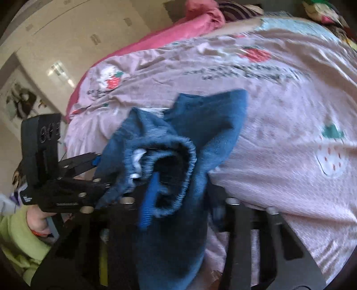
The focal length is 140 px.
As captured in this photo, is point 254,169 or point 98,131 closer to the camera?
point 254,169

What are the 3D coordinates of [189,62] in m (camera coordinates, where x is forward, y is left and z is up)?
(0.323, -0.030, 0.214)

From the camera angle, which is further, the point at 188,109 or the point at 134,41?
the point at 134,41

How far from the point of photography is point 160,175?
110mm

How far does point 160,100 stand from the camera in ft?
0.879

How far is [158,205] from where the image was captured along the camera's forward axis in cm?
10.1

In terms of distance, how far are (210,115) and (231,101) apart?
0.026 metres

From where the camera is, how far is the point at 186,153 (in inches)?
4.11

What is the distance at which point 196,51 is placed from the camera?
35.4cm

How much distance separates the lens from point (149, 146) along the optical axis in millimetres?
108

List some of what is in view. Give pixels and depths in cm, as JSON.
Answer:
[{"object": "pants", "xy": [178, 156], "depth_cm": 10.7}]

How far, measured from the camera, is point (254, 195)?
0.300 ft

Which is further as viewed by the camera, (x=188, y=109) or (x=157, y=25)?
(x=157, y=25)

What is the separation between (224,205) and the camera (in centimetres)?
7.3

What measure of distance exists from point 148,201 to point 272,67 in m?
0.280

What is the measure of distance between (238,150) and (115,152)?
0.469 feet

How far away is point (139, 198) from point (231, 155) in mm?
90

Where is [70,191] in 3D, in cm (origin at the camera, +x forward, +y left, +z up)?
(9.8, 10.5, -4.9)
